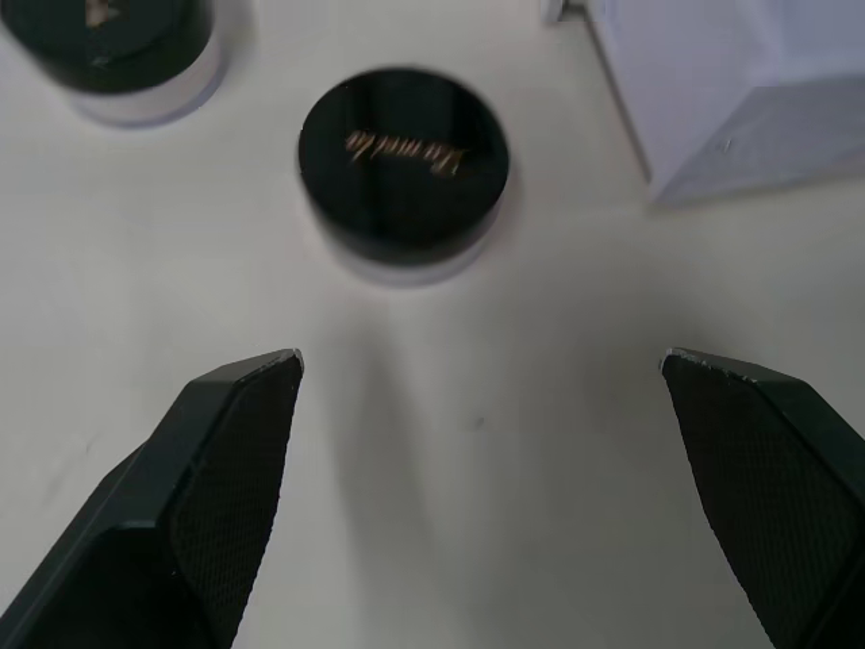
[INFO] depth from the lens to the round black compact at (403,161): 135 mm
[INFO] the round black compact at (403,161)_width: 52 mm
